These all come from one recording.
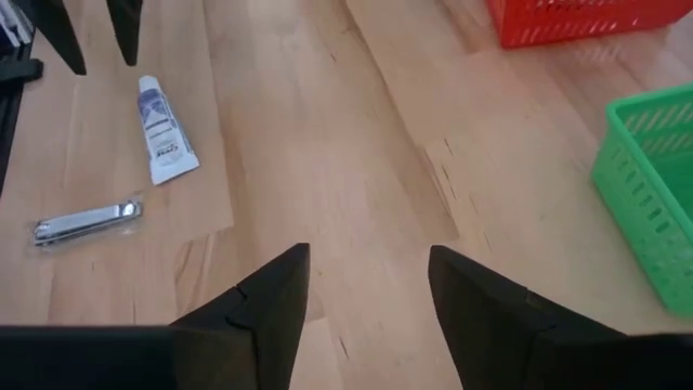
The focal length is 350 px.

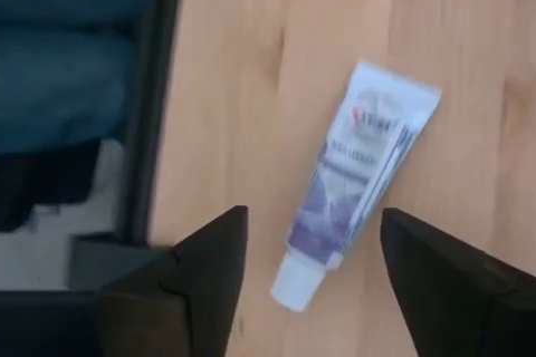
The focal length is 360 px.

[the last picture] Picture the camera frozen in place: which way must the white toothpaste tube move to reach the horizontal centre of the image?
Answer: left
